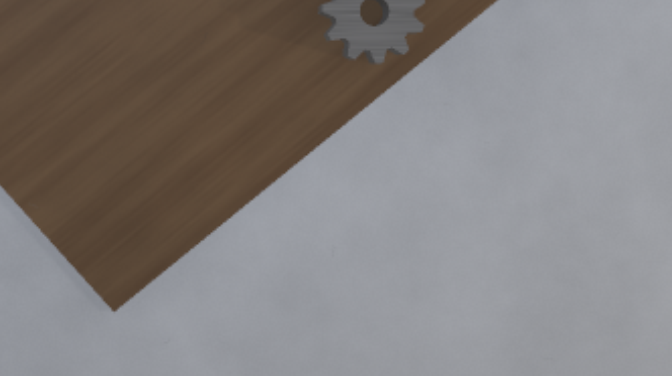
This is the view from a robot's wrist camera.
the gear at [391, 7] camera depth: 17.4 inches
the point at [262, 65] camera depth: 18.0 inches
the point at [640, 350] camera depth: 19.2 inches
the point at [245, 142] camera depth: 18.1 inches
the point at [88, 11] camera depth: 17.6 inches
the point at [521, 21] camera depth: 18.4 inches
